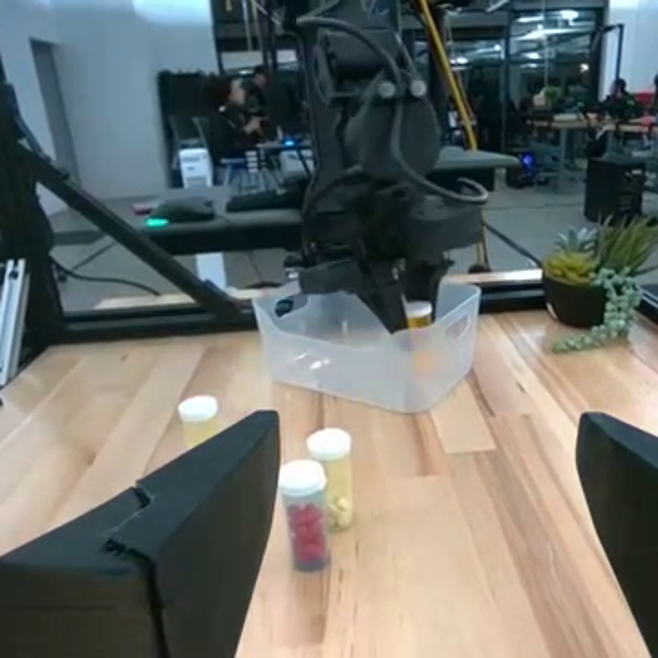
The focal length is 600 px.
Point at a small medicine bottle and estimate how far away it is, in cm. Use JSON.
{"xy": [329, 445], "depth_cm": 37.2}
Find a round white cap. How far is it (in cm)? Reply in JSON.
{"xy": [198, 408], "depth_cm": 42.1}
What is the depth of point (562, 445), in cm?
46.5
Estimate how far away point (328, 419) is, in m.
0.52
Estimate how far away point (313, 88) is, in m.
0.49
